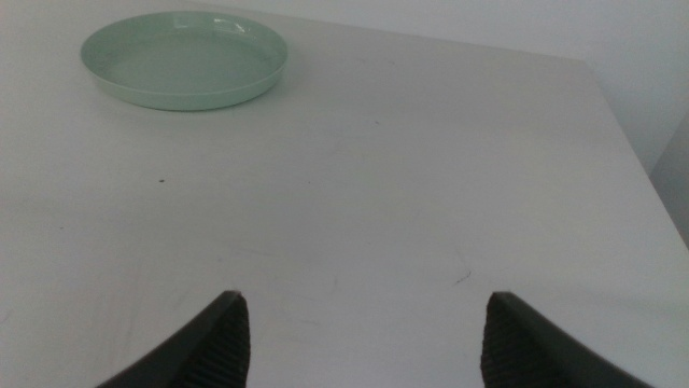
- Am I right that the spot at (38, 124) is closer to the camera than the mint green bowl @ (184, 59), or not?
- Yes
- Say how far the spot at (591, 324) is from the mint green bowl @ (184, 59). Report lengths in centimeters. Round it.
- 41 cm
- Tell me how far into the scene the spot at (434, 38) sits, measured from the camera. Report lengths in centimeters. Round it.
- 60 cm
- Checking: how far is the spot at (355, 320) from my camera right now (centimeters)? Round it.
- 26 cm
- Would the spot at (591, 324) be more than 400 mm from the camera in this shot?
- No
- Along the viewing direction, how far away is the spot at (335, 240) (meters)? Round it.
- 0.31 m
